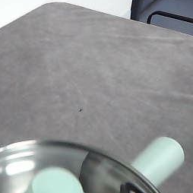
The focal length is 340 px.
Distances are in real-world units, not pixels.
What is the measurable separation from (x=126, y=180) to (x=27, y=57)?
17.83 inches

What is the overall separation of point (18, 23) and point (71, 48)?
164 millimetres

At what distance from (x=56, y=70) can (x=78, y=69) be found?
0.137ft

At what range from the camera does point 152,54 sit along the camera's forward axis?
0.714 m

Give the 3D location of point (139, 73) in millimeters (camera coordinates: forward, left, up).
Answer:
(649, -77, 42)

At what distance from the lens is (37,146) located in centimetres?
26.9

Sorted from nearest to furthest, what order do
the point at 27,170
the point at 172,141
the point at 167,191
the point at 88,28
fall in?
1. the point at 27,170
2. the point at 172,141
3. the point at 167,191
4. the point at 88,28

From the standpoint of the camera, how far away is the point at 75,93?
580 mm

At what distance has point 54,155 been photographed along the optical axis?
267 mm

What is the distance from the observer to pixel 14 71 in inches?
24.14

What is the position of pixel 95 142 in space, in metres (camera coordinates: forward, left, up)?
(0.487, 0.002, -0.065)

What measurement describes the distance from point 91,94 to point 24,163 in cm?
32.7

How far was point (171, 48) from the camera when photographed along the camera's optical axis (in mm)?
739

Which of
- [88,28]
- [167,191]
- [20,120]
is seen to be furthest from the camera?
[88,28]

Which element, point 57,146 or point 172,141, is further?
point 172,141

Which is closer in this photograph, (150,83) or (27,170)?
(27,170)

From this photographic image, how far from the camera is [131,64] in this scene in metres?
0.675

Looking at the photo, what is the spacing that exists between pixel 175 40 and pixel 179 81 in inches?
6.53

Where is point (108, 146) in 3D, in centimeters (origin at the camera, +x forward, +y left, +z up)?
(48.4, -1.6, -7.0)

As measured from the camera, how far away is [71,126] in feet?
1.671

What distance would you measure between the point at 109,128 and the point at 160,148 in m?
0.204

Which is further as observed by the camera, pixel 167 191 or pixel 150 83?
pixel 150 83

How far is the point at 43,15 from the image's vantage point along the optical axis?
826mm
